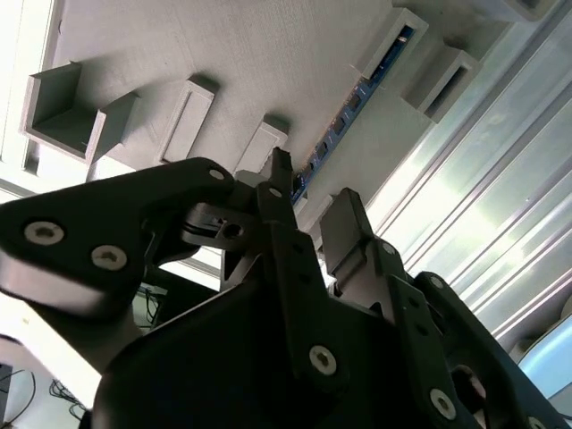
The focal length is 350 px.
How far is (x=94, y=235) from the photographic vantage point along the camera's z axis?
6.9cm

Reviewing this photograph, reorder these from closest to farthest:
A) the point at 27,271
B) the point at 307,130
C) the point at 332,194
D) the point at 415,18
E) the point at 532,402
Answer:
the point at 27,271
the point at 532,402
the point at 415,18
the point at 307,130
the point at 332,194

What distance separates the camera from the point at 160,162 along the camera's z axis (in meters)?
0.217

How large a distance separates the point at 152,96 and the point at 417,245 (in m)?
0.210

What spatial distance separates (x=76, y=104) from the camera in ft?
0.691

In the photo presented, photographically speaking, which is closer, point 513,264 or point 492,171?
point 492,171

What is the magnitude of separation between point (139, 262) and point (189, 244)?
4.6cm

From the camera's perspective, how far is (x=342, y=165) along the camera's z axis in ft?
0.752

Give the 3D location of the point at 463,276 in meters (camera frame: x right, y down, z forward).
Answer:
(0.144, 0.052, 0.283)

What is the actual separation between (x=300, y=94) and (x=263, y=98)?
22 millimetres

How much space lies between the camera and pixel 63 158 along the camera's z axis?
0.236m

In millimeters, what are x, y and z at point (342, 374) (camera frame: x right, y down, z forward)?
(10, 29, 63)

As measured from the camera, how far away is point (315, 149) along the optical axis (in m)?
0.221

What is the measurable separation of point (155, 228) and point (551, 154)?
9.95 inches

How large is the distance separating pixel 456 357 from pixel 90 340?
3.67 inches

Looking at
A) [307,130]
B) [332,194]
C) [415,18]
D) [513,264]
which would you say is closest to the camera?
[415,18]

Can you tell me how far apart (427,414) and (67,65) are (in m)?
0.226

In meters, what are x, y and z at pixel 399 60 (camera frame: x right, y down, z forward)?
(0.063, -0.085, 0.195)

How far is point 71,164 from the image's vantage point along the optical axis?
0.238 m

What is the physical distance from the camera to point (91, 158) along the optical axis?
0.613ft

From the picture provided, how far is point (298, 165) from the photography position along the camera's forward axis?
229 mm

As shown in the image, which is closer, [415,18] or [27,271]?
[27,271]

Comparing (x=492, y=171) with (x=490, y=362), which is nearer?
(x=490, y=362)
